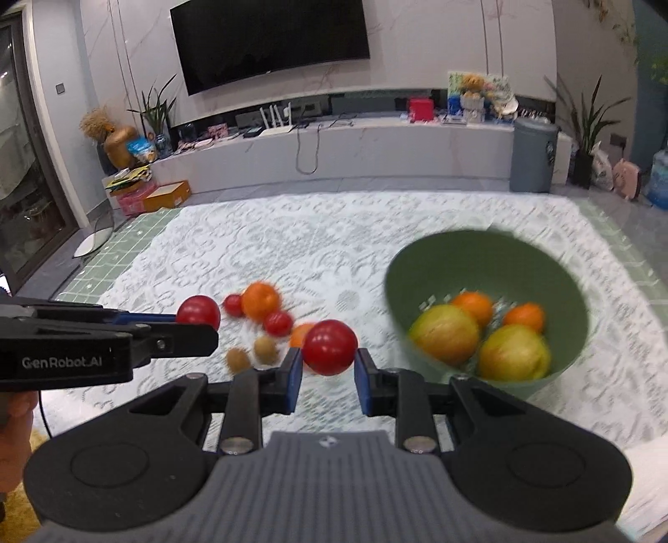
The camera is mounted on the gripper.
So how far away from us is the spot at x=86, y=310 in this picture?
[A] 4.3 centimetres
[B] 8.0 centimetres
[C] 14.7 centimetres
C
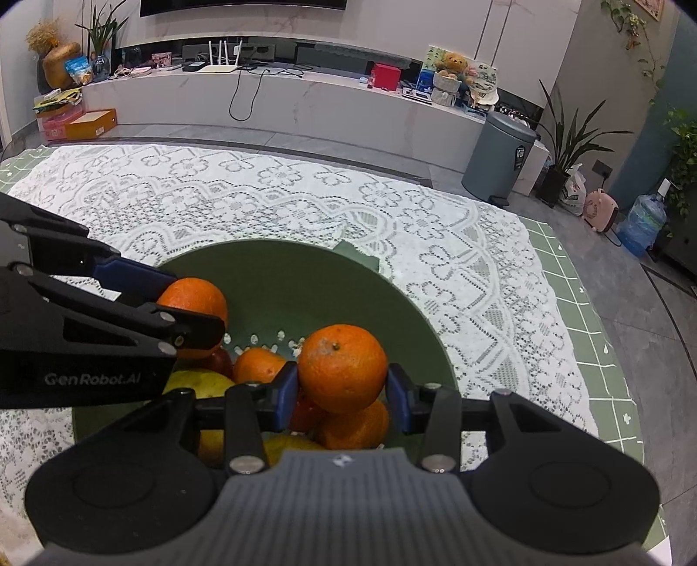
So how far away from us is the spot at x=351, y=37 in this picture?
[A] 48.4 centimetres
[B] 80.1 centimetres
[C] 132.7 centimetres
C
